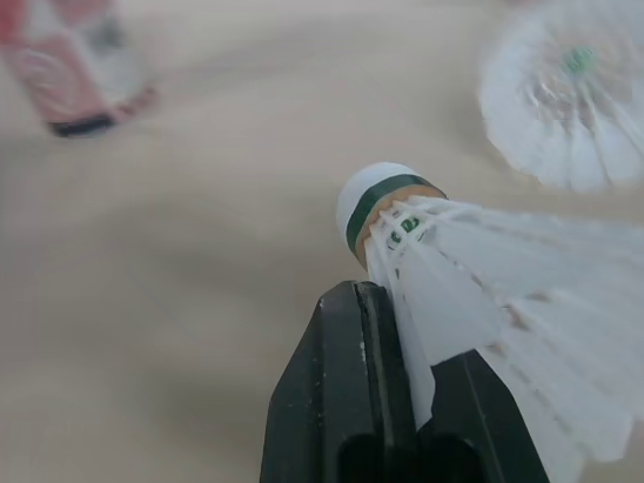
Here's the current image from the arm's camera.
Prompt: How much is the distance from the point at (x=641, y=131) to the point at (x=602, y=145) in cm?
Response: 1.4

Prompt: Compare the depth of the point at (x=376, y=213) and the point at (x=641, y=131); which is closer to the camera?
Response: point at (x=376, y=213)

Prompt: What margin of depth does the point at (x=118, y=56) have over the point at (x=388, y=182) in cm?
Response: 14.4

